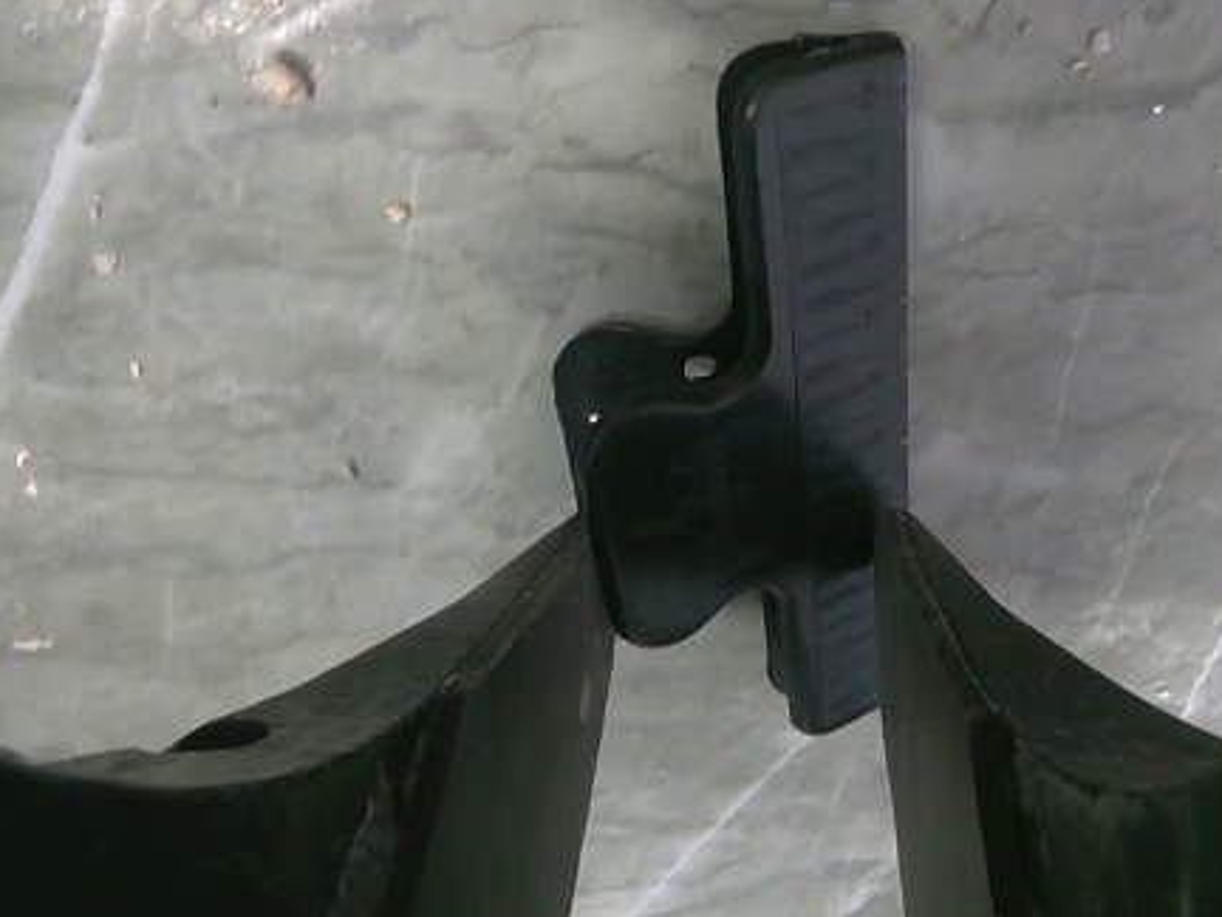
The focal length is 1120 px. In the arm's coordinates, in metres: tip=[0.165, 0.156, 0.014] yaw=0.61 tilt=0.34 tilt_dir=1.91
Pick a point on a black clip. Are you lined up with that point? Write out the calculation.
Black clip: pixel (739, 454)
Spot straight below the gripper: (742, 531)
Gap right in the image ≈ 0.000 m
Gap up in the image ≈ 0.018 m
Image right, in the arm's axes = (cos(yaw), sin(yaw)) = (cos(0.61), sin(0.61)) = (0.820, 0.573)
Image up, in the arm's axes = (-sin(yaw), cos(yaw)) = (-0.573, 0.820)
Move = gap right * image right + gap up * image up = 0.000 * (0.820, 0.573) + 0.018 * (-0.573, 0.820) = (-0.010, 0.015) m
Goal = tip + move = (0.165, 0.156) + (-0.010, 0.015) = (0.155, 0.171) m
Distance to move = sqrt((-0.010)^2 + 0.015^2) = 0.018 m
Lined up (within 0.02 m)? 0.018 < 0.02, so yes
